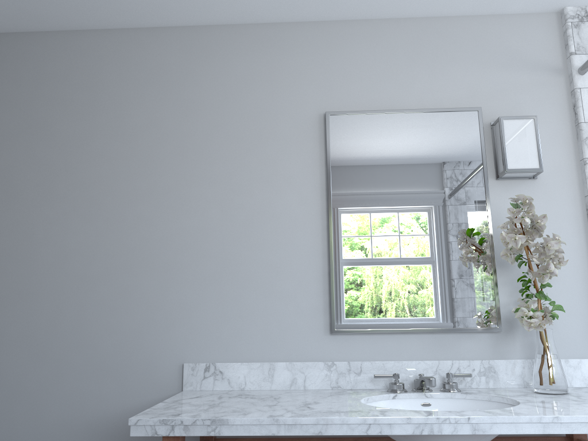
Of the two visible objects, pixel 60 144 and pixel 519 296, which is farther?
pixel 60 144

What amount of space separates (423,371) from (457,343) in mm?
187

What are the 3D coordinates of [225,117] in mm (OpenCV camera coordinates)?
(-315, -474, 2340)

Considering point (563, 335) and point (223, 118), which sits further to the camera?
point (223, 118)

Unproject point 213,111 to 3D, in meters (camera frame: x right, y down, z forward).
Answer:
(-0.37, -0.50, 2.35)

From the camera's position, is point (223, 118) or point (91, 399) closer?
point (91, 399)

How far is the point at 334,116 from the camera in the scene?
229cm

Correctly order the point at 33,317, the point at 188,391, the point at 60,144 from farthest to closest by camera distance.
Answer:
1. the point at 60,144
2. the point at 33,317
3. the point at 188,391

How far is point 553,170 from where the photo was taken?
87.7 inches

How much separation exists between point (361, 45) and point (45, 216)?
5.39 ft

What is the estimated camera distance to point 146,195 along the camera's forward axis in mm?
2282

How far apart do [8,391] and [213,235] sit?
3.52 ft

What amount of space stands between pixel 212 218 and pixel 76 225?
611 mm

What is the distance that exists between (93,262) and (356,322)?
1165 millimetres

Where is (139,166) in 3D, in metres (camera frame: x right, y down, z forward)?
(-0.70, -0.25, 2.31)

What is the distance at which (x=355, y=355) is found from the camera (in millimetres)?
2107

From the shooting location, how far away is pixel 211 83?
2.38 m

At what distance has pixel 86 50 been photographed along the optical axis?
244 cm

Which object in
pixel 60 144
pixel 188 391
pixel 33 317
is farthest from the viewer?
pixel 60 144

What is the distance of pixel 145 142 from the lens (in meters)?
2.33

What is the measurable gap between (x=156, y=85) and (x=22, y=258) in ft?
3.22

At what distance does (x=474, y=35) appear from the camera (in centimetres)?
237

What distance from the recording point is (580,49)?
2.29 meters
